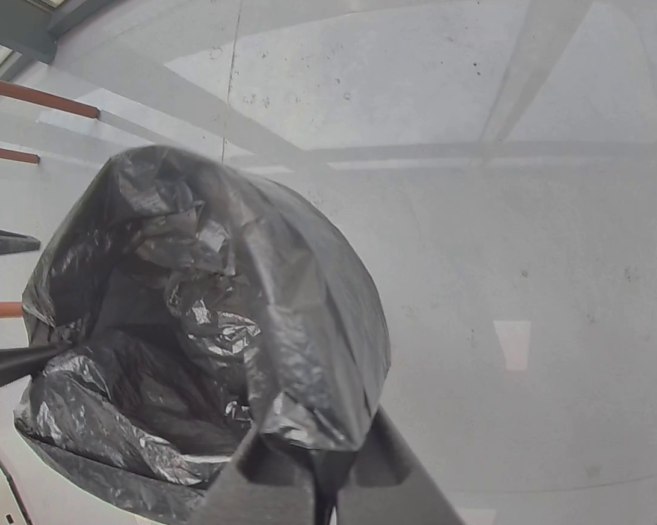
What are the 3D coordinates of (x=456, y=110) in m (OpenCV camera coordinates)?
(0.154, -0.177, 0.326)

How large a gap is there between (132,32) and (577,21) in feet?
2.708

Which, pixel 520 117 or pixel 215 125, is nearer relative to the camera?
pixel 520 117

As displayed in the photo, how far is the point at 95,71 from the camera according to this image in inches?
21.49

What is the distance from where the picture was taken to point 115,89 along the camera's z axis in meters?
0.521

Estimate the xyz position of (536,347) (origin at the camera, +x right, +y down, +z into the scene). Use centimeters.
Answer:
(23.9, 10.6, 32.2)

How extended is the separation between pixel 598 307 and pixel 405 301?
0.761 ft

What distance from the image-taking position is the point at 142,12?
489 mm

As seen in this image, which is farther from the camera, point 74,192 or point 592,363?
point 74,192

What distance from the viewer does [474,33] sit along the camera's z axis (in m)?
0.305

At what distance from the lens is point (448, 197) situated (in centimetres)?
34.1

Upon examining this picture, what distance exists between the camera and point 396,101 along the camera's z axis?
0.349m

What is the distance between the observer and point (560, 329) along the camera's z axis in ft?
1.018

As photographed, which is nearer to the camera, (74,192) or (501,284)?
(501,284)

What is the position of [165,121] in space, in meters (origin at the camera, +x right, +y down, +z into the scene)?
(-0.292, -0.240, 0.476)

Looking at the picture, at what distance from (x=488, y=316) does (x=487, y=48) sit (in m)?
0.326

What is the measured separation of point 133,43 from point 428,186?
671mm

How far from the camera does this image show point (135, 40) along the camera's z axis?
498 millimetres

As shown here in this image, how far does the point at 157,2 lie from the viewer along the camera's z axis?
1.554ft

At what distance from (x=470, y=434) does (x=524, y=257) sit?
227mm

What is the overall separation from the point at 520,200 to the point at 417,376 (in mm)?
240
